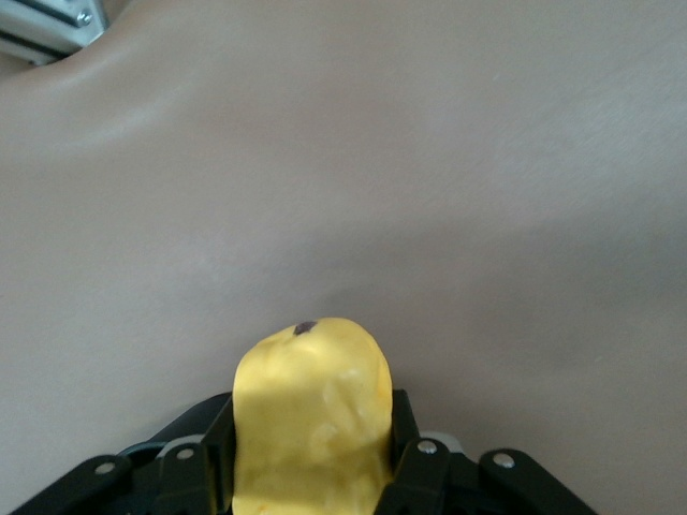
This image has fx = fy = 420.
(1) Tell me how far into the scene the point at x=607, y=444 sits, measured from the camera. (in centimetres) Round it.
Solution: Around 27 centimetres.
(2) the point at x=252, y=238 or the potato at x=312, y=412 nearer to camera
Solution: Looks like the potato at x=312, y=412.
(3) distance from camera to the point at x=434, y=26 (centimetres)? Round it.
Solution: Depth: 26 centimetres.
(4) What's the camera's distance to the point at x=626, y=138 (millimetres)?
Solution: Its depth is about 243 millimetres.
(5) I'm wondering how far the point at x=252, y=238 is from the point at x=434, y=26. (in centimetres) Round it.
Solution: About 19 centimetres, straight-line.
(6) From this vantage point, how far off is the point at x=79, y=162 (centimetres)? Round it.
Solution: 36 centimetres, roughly.
